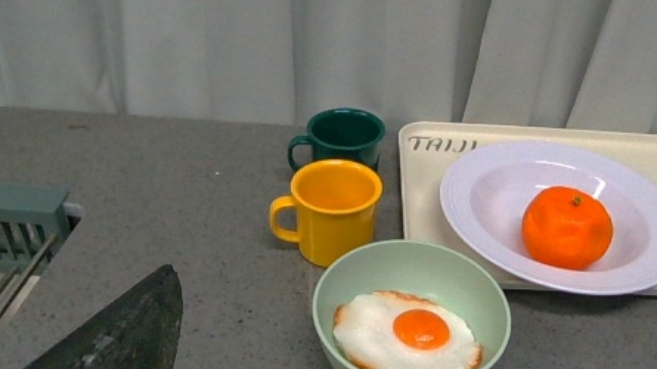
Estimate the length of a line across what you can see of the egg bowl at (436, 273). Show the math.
Actual size ≈ 13.2 cm
Opposite edges: (315, 323), (510, 323)
Size in the image = 510 − 315 = 195 px
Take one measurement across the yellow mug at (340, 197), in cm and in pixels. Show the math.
Actual size ≈ 9.2 cm
Opposite edges: (299, 249), (365, 167)
Size in the image = √((365 − 299)² + (249 − 167)²) = 105 px
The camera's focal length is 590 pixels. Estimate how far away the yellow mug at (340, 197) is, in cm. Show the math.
Depth = focal length × actual size / size in the image = 590 × 9.2 / 105 = 51.7 cm
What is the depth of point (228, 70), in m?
0.691
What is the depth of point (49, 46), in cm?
68.0
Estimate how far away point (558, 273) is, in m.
0.480
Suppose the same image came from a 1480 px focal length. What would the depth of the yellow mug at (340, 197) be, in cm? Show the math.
Depth = focal length × actual size / size in the image = 1480 × 9.2 / 105 = 129.7 cm
